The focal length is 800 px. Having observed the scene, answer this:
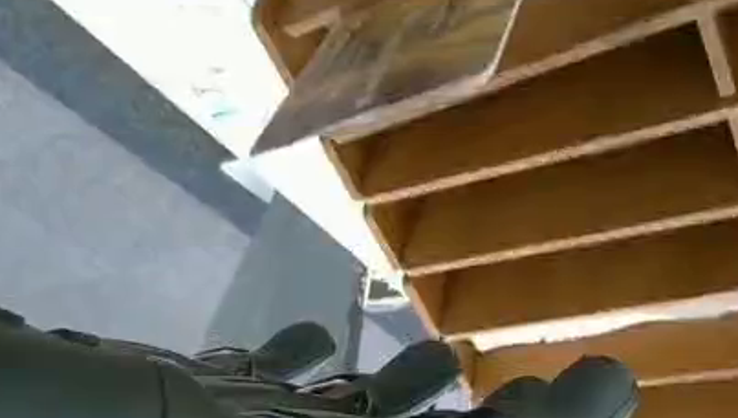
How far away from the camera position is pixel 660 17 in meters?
0.17

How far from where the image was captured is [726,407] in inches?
9.31

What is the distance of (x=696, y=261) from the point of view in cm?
21.2

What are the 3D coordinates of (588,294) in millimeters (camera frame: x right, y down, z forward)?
(63, 24, 225)

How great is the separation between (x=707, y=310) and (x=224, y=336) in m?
1.26

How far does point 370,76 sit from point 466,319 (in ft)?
0.36

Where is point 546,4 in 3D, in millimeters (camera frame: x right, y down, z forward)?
(43, -50, 190)

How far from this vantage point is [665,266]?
21.6 cm

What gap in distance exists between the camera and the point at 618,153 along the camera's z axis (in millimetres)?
217

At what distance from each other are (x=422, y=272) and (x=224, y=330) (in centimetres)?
123.4

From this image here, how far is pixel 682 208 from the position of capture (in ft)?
0.64

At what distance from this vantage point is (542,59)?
0.18 meters

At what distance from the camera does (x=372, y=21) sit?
0.18 metres

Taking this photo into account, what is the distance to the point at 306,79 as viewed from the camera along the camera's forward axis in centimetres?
17.5

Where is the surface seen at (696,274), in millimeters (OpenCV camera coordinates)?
(88, 17, 210)
